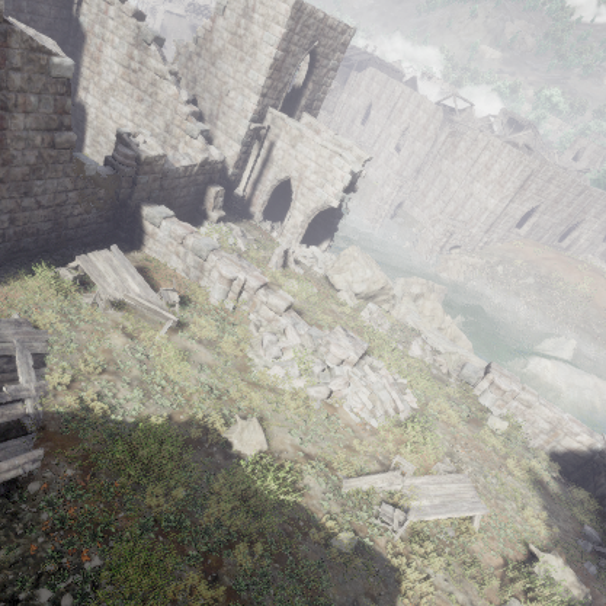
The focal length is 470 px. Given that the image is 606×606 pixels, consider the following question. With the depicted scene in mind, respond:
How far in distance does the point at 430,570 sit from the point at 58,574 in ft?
25.7

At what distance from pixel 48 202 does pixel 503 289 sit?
122 ft

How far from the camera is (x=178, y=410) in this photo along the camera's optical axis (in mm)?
11256

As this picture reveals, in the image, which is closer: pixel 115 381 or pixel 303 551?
pixel 303 551

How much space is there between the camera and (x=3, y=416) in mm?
8644

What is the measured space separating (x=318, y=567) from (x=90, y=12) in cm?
2438

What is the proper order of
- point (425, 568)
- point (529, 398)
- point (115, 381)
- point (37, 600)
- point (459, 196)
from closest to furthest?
1. point (37, 600)
2. point (425, 568)
3. point (115, 381)
4. point (529, 398)
5. point (459, 196)

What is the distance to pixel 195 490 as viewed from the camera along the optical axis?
9.39 m

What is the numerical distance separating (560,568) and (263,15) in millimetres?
24509

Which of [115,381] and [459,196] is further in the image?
[459,196]

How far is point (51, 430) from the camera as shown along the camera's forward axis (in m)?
9.19

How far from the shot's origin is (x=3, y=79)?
1100 centimetres

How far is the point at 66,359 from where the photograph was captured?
1118 cm

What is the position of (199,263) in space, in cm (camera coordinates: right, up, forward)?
(-382, 135, 1687)

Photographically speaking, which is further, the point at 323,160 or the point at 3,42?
the point at 323,160

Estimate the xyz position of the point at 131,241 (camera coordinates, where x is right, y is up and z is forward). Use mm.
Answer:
(-6756, 2312, 17899)

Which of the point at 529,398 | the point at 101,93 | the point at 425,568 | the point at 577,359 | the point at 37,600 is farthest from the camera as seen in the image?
the point at 577,359

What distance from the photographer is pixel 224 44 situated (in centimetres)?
2481

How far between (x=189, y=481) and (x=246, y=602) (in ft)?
8.87

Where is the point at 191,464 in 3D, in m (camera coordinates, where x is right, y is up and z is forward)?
(-2.51, -3.62, 9.80)

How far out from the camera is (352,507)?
1084cm

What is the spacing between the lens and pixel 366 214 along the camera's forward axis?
167ft

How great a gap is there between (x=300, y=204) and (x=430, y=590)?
19.7 metres
